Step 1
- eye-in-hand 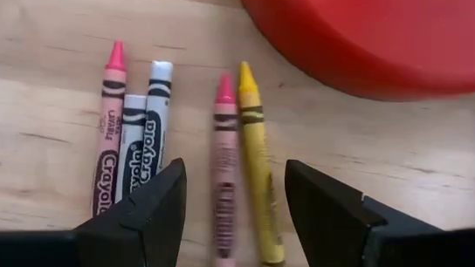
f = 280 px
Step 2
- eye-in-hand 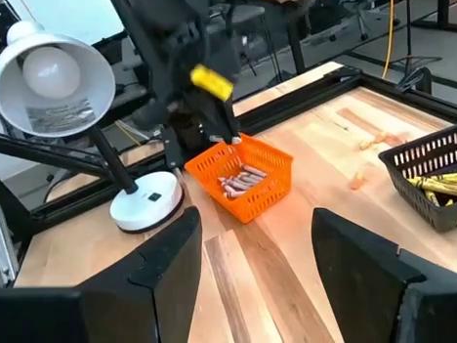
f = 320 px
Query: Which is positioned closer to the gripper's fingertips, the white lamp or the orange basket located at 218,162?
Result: white lamp
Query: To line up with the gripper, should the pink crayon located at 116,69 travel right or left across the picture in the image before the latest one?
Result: right
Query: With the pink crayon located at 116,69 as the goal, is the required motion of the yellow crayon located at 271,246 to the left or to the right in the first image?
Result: left
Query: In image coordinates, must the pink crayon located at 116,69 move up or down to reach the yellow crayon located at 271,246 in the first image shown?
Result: down
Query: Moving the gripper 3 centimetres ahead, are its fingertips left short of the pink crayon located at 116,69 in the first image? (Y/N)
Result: N
